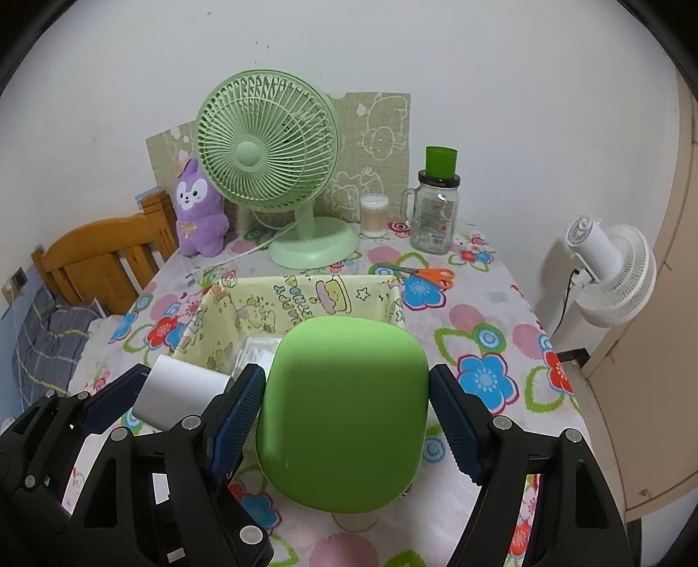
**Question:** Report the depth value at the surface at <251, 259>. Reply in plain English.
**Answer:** Measured from the camera, the surface at <251, 259> is 48.9 cm away.

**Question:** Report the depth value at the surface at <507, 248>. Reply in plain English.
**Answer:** Measured from the camera, the surface at <507, 248> is 61.6 cm away.

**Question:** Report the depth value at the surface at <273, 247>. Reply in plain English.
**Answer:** Measured from the camera, the surface at <273, 247> is 48.7 cm away.

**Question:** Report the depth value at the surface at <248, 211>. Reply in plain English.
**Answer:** Measured from the camera, the surface at <248, 211> is 56.8 cm away.

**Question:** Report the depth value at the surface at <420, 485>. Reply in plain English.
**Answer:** Measured from the camera, the surface at <420, 485> is 19.3 cm away.

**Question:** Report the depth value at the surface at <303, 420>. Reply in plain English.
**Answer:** Measured from the camera, the surface at <303, 420> is 10.1 cm away.

